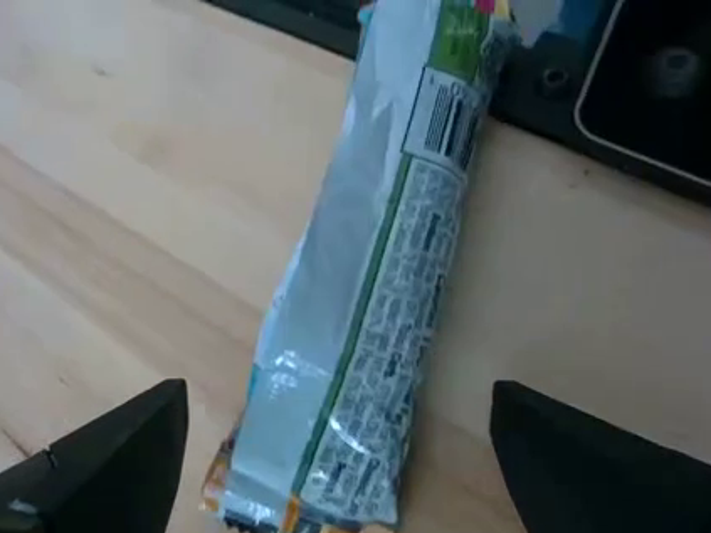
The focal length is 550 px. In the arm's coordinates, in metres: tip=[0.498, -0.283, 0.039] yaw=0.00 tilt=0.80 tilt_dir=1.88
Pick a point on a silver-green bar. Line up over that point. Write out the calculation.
Silver-green bar: pixel (380, 320)
Where the gripper would land: (340, 403)
Error right in the picture ≈ 0.011 m
Error up in the picture ≈ 0.011 m
Picture right, in the arm's axes = (cos(yaw), sin(yaw)) = (cos(0.00), sin(0.00)) = (1.000, 0.000)
Picture up, in the arm's axes = (-sin(yaw), cos(yaw)) = (0.000, 1.000)
Move = error right * picture right + error up * picture up = 0.011 * (1.000, 0.000) + 0.011 * (0.000, 1.000) = (0.011, 0.011) m
Target = tip + move = (0.498, -0.283) + (0.011, 0.011) = (0.509, -0.272) m
Length of the move = sqrt(0.011^2 + 0.011^2) = 0.016 m
Lined up already (within 0.02 m)? 0.016 < 0.02, so yes
